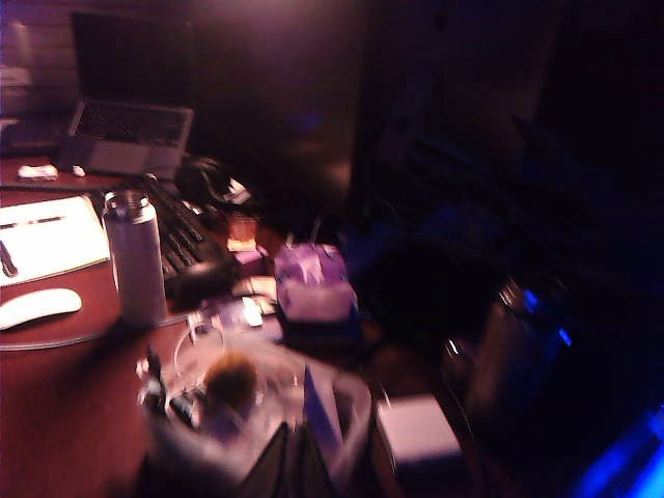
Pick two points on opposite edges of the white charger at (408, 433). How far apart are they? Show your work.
Actual size ≈ 8.3 cm
Opposite edges: (383, 438), (451, 426)
Apparent size = sqrt((451 - 383)^2 + (438 - 426)^2) = 69 px
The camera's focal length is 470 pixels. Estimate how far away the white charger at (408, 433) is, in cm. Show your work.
Distance = focal length * actual size / apparent size = 470 * 8.3 / 69 = 56.5 cm
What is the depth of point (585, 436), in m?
0.60
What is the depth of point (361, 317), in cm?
77.0
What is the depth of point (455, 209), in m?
1.03
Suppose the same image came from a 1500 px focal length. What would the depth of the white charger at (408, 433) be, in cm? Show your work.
Distance = focal length * actual size / apparent size = 1500 * 8.3 / 69 = 180.4 cm
